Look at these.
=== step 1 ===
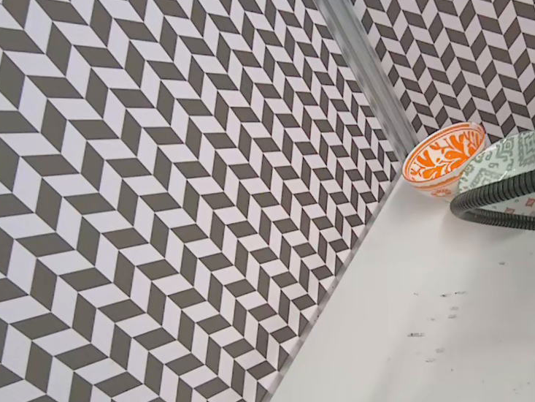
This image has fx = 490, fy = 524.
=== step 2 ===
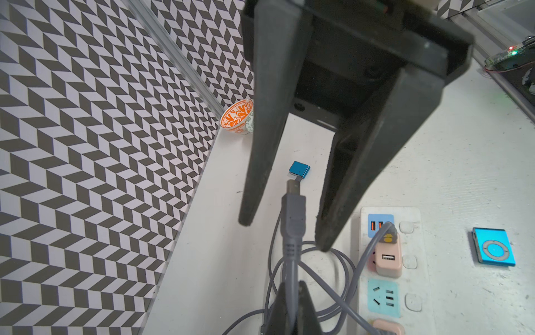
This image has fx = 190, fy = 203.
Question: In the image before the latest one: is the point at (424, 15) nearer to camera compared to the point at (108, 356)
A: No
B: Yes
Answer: A

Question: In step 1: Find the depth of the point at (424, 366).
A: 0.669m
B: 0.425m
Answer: B

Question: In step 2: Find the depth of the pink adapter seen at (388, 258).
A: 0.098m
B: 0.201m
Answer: B

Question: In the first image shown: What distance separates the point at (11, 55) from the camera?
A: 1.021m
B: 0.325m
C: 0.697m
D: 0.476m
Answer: D

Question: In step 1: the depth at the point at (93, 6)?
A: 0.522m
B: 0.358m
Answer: A

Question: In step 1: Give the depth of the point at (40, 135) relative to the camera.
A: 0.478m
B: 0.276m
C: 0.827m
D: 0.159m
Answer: A

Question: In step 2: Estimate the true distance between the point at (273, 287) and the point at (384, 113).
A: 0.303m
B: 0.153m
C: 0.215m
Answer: A

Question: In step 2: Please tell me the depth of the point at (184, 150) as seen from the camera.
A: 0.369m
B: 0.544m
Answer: B

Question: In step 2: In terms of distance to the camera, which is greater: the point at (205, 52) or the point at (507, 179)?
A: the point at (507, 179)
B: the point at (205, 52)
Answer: B

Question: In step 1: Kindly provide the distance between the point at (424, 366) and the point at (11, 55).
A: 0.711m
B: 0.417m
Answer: B

